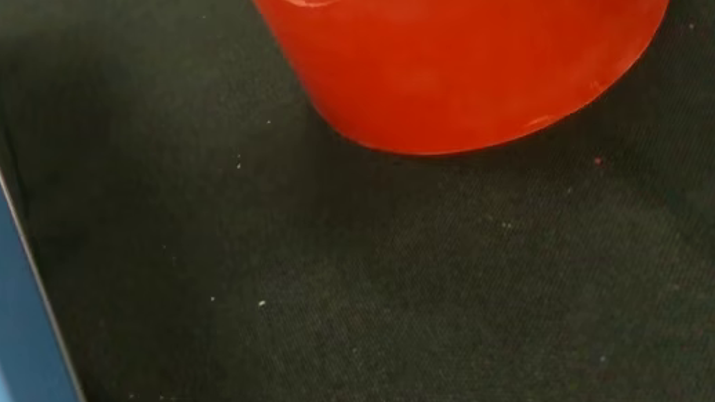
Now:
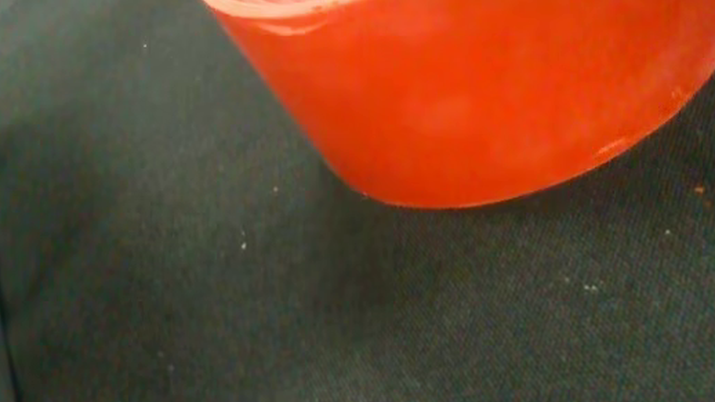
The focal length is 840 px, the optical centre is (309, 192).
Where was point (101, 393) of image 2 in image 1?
[112, 271]
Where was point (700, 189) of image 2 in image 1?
[598, 160]
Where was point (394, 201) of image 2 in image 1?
[366, 143]
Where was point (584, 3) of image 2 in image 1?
[531, 11]
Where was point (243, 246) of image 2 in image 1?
[238, 166]
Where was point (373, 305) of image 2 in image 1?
[341, 224]
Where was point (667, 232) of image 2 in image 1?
[569, 190]
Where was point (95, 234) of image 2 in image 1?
[108, 141]
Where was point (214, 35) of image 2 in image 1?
out of view
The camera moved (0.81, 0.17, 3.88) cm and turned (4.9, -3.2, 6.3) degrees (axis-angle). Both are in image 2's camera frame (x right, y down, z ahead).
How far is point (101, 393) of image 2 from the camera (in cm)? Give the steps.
Same point in image 1: (112, 271)
Lens distortion: small
Without the rotation = (112, 271) rotated by (-4.9, 3.2, -6.3) degrees = (172, 362)
Disparity in x = 172 - 101 = 71 px
Pixels from centre = 172 - 309 = -137 px
Depth = (focal length × move right - pixels from centre × move ahead) / disparity = (840 × 0.81 - (-137) × 3.88) / 71 = (680.4 - (-531.56)) / 71 = 1211.96 / 71 = 17.1 cm
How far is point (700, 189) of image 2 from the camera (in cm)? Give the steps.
Same point in image 1: (598, 160)
Lens distortion: small
Without the rotation = (598, 160) rotated by (-4.9, 3.2, -6.3) degrees = (650, 197)
Disparity in x = 650 - 700 = -50 px
Pixels from centre = 650 - 309 = 341 px
Depth = (focal length × move right - pixels from centre × move ahead) / disparity = (840 × 0.81 - 341 × 3.88) / (-50) = (680.4 - 1323.08) / (-50) = -642.68 / (-50) = 12.9 cm
